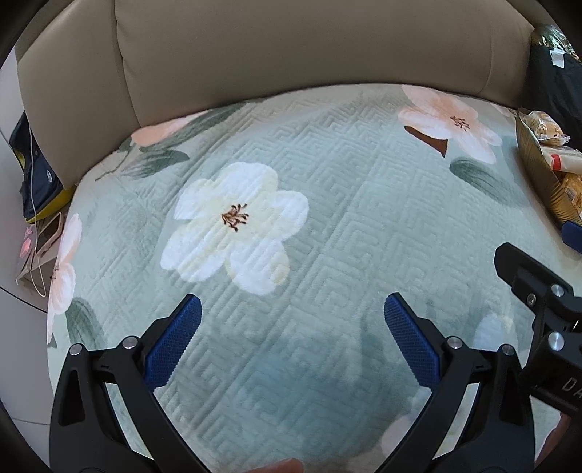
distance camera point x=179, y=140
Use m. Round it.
About 0.25 meters from the camera.

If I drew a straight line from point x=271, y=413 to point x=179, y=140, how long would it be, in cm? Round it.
That's roughly 31 centimeters.

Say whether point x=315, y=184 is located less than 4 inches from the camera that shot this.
No

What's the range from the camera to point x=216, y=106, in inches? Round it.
The depth is 11 inches.

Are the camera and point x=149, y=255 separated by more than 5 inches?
Yes

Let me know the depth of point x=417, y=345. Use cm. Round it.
I'd estimate 7 centimeters.

